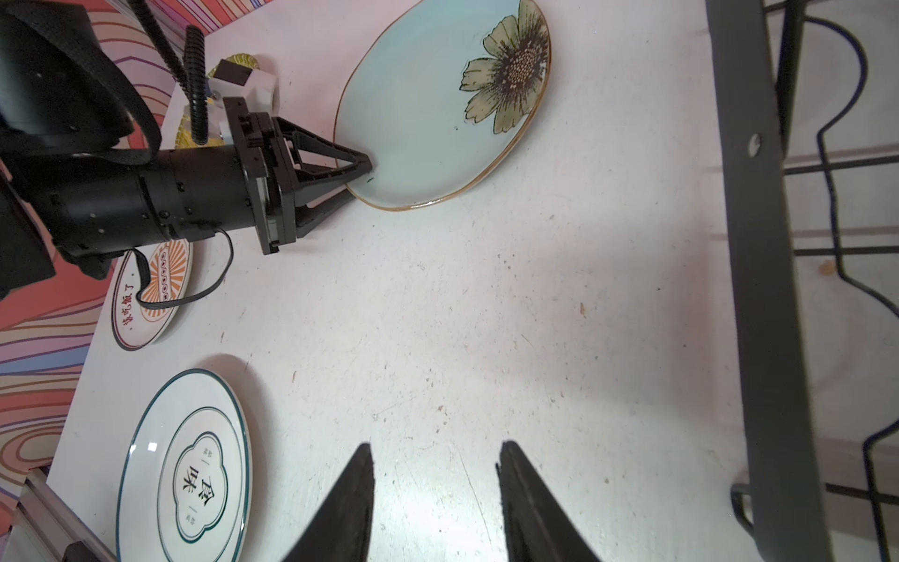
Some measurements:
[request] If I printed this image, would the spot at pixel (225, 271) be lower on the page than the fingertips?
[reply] no
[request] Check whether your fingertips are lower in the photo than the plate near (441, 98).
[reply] yes
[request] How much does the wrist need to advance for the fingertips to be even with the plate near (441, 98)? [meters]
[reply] 0.262
